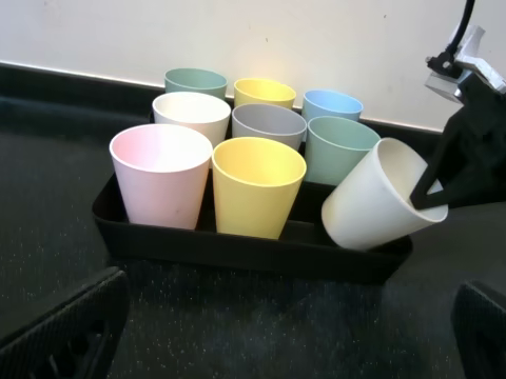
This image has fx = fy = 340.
farther from camera (the white cup at (370, 215) vs the yellow cup at (257, 164)): the yellow cup
